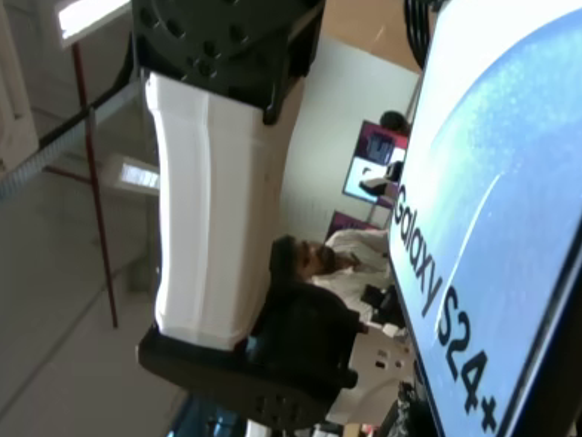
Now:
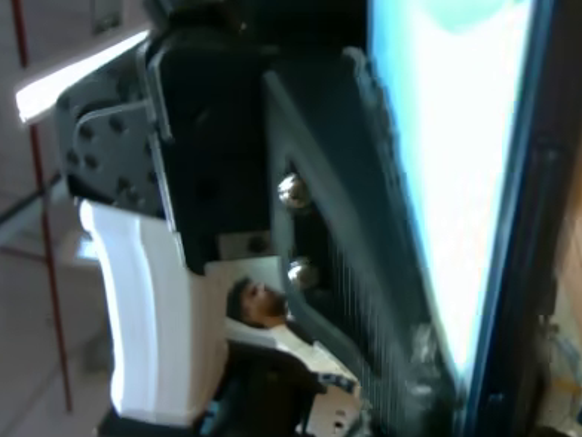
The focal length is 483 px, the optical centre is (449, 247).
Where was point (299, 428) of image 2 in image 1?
[340, 365]
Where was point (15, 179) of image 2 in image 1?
[60, 99]
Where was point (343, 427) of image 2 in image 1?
[385, 371]
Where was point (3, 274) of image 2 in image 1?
[52, 193]
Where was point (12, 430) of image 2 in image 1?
[65, 339]
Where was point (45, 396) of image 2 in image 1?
[92, 311]
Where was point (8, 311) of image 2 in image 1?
[57, 229]
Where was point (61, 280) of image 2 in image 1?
[105, 202]
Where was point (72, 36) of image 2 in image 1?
out of view
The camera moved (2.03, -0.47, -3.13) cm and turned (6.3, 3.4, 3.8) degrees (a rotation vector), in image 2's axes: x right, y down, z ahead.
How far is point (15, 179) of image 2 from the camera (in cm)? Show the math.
In image 1: (60, 99)
Lens distortion: too large to triangulate
Depth by eye ~ 298.0 cm
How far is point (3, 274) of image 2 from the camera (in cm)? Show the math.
In image 1: (52, 193)
Lens distortion: too large to triangulate
Depth by eye ~ 322.4 cm
